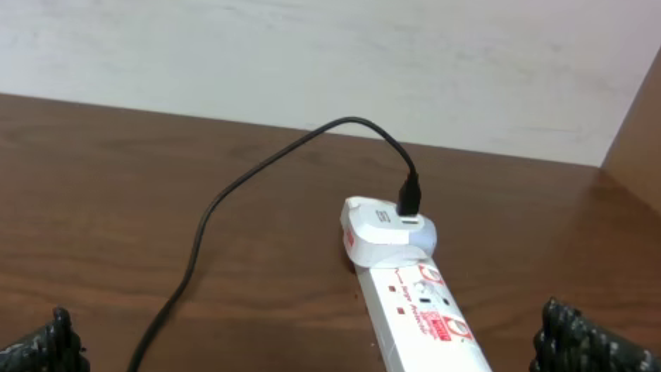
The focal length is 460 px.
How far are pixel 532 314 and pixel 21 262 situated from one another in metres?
0.40

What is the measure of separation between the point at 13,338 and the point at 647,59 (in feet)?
2.53

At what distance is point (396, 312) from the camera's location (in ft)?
1.01

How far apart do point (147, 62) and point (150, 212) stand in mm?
243

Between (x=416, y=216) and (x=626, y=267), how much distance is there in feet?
0.87

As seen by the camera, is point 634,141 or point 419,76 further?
point 634,141

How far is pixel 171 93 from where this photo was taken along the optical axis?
573mm

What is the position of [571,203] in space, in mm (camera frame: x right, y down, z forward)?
(297, 22, 583)

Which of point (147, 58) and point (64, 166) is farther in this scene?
point (147, 58)

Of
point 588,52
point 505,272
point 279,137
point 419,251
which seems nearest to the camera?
point 419,251

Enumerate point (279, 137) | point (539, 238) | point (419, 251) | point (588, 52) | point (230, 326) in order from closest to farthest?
point (230, 326) → point (419, 251) → point (539, 238) → point (279, 137) → point (588, 52)

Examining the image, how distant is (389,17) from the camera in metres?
0.56

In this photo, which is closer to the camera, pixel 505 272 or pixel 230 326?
pixel 230 326

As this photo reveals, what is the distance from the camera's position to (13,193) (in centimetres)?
37.9

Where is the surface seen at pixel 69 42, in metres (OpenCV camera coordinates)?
(-0.311, -0.171, 0.526)

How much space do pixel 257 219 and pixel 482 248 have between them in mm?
219

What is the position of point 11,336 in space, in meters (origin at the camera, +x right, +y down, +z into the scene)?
(-0.193, 0.091, 0.262)

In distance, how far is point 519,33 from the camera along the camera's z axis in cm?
59.9

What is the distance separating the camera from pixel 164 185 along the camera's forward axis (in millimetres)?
437

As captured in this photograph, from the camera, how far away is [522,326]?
0.36 meters

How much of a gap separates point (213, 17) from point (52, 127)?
223mm

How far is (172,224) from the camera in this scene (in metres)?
0.39

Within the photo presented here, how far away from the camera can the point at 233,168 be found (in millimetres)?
492
